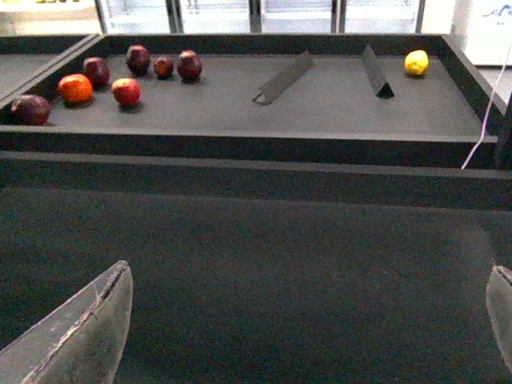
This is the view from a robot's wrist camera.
Prompt: i need the depth for the yellow fruit at <417, 62>
Response: roughly 1277 mm

Prompt: Planning a pinch grasp: is the orange fruit at <75, 88> narrower than the 160 mm finger gap?
Response: yes

Prompt: depth from camera for the dark purple fruit at <32, 110>
Response: roughly 1020 mm

